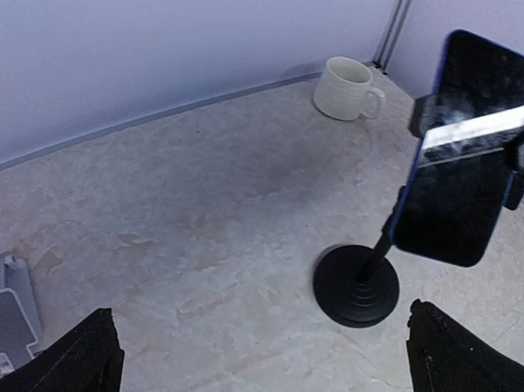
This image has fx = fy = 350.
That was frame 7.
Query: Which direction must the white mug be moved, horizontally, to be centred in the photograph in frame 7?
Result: left
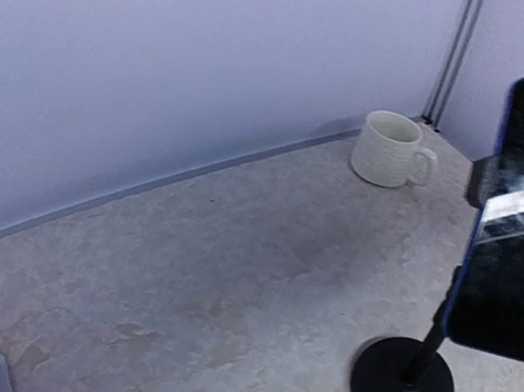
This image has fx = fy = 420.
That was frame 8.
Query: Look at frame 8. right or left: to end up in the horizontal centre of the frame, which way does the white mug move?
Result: left
